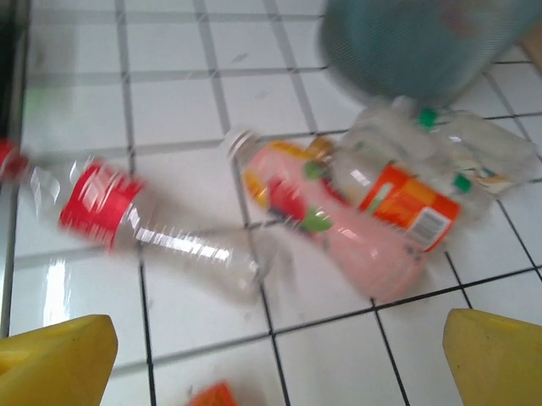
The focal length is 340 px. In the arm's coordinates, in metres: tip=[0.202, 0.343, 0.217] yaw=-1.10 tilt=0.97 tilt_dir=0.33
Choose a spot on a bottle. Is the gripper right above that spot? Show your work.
Bottle: pixel (378, 260)
Where the gripper would land: (227, 367)
Offset right in the image ≈ 0.111 m
Offset up in the image ≈ 0.073 m
Image right, in the arm's axes = (cos(yaw), sin(yaw)) = (cos(-1.10), sin(-1.10)) = (0.454, -0.891)
Image up, in the arm's axes = (-sin(yaw), cos(yaw)) = (0.891, 0.454)
Move = offset right · image right + offset up · image up = 0.111 · (0.454, -0.891) + 0.073 · (0.891, 0.454) = (0.115, -0.066) m
Goal = tip + move = (0.202, 0.343) + (0.115, -0.066) = (0.317, 0.277) m
Distance to move = √(0.115² + (-0.066)²) = 0.133 m
Lined up (within 0.02 m)? 0.133 ≥ 0.02, so no
